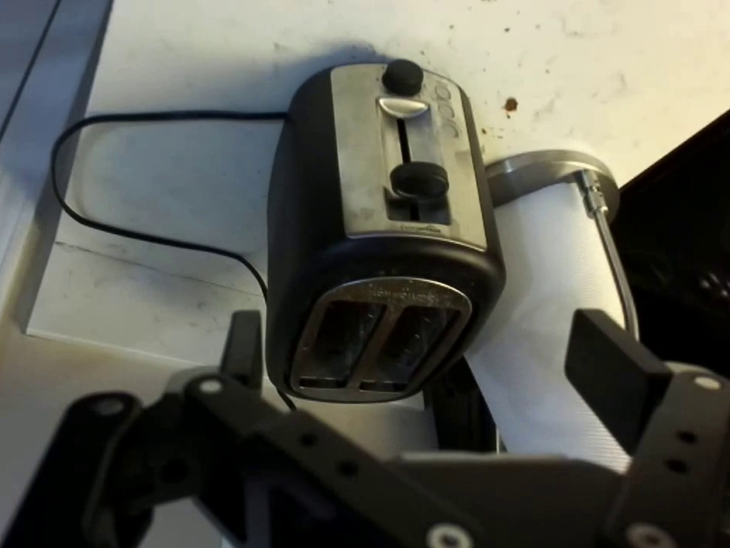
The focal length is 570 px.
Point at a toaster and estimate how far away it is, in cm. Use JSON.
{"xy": [386, 260], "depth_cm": 33.5}
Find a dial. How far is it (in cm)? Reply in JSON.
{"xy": [403, 77], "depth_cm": 38.5}
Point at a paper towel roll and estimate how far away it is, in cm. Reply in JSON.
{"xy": [549, 310], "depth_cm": 46.9}
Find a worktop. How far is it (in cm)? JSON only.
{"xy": [201, 61], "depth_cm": 43.1}
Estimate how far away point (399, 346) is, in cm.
43.9
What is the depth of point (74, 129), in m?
0.466
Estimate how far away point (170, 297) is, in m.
0.637
